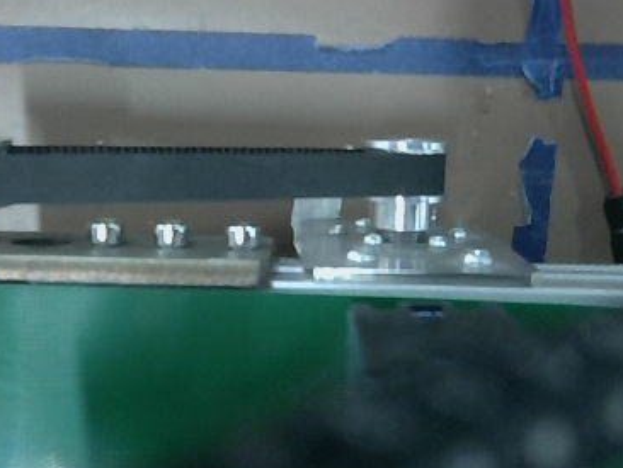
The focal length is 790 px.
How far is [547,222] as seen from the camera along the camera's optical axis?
0.754 feet

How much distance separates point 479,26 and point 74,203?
122mm

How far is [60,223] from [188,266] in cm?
8.4

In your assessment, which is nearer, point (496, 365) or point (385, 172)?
point (496, 365)

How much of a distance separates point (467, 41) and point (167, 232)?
105 millimetres

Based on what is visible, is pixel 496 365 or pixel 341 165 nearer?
pixel 496 365

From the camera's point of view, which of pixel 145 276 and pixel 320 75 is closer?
pixel 145 276

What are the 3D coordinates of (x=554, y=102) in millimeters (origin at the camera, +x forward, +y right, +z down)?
(223, 68, -37)

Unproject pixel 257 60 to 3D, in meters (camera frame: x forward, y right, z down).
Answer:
(0.219, -0.015, -0.048)

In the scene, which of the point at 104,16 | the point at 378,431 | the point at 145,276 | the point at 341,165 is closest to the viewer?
the point at 378,431

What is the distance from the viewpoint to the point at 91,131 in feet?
0.727

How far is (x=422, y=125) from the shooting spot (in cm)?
22.4

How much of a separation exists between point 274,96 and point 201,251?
0.239 feet

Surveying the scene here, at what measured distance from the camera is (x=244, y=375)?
0.162 meters

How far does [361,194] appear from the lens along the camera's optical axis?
0.597 feet

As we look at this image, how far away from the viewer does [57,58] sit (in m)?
0.217

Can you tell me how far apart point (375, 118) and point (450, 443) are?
0.399 ft

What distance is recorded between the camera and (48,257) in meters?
0.157

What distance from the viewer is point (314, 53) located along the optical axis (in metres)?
0.219

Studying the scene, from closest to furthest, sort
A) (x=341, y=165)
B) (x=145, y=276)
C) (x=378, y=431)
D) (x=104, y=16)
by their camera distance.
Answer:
1. (x=378, y=431)
2. (x=145, y=276)
3. (x=341, y=165)
4. (x=104, y=16)

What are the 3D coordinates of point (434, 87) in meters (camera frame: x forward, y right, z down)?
(0.222, 0.034, -0.041)

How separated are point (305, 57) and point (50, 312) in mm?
103

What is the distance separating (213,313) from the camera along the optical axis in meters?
0.159
